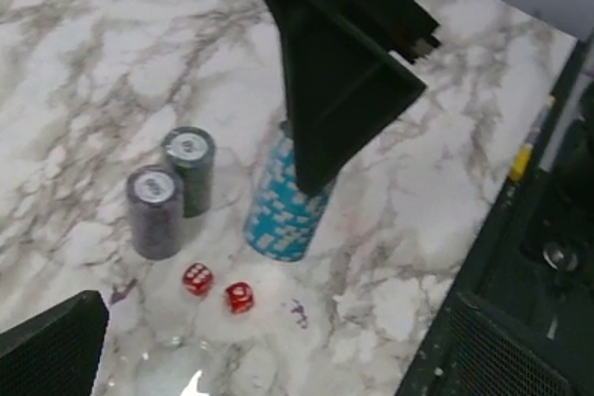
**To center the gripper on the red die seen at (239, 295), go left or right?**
left

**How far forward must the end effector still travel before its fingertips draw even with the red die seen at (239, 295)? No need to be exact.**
163 millimetres

